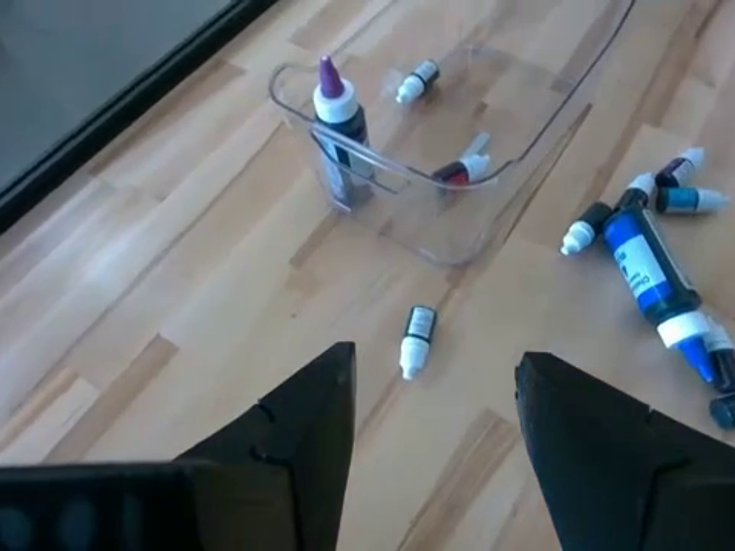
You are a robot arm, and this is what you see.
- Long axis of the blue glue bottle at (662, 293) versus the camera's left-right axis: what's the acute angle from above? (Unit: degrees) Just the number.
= 76
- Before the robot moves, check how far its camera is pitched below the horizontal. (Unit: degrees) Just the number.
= 60
